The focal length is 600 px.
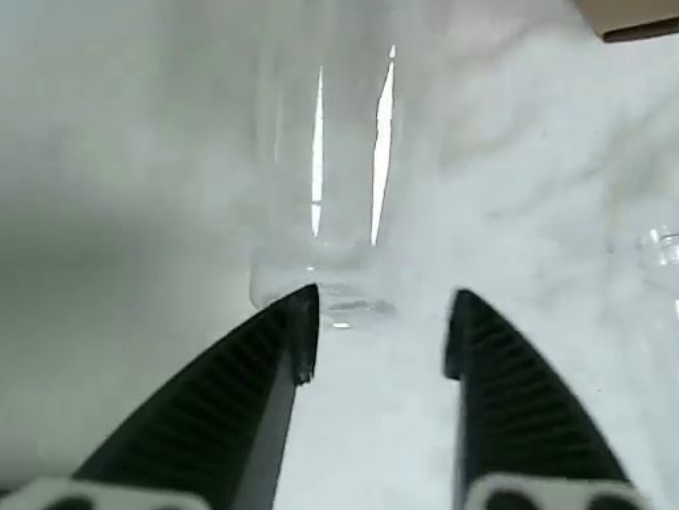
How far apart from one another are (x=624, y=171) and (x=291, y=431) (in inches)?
4.99

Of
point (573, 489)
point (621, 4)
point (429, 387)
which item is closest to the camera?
point (573, 489)

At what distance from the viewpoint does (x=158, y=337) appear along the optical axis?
17.5 centimetres

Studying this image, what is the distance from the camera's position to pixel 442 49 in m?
0.164

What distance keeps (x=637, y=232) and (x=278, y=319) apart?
120mm

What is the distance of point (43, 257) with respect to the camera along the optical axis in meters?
0.166

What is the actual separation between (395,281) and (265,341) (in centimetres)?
6.9

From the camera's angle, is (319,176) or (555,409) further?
(319,176)

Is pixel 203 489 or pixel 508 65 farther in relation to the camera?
pixel 508 65

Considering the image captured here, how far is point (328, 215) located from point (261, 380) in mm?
75

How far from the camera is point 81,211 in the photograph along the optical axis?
0.538 feet

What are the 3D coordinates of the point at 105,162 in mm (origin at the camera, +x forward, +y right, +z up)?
(162, -63, 25)

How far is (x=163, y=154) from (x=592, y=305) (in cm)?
13.5

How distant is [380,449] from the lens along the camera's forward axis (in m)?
0.192

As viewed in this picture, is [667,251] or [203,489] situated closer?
[203,489]

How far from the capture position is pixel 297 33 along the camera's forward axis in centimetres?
16.0

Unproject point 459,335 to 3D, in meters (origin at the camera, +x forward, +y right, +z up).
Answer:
(0.120, 0.024, -0.016)

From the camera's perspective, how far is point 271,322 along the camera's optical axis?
123 mm

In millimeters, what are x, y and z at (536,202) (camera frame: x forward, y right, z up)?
(177, 58, 16)

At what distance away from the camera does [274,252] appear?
0.568ft

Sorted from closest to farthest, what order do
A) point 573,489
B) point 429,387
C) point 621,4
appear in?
point 573,489 < point 621,4 < point 429,387

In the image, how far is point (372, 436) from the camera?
19.1 centimetres

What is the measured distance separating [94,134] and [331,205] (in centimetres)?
6.6
